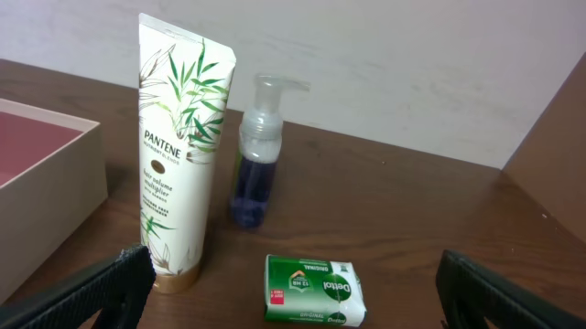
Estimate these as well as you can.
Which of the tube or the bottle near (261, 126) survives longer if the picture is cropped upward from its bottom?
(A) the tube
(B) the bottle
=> (A) the tube
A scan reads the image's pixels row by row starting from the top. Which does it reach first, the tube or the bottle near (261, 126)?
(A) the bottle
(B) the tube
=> (B) the tube
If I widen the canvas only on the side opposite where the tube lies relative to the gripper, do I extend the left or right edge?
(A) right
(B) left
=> (A) right
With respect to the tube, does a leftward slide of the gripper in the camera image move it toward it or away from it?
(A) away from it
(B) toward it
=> (B) toward it
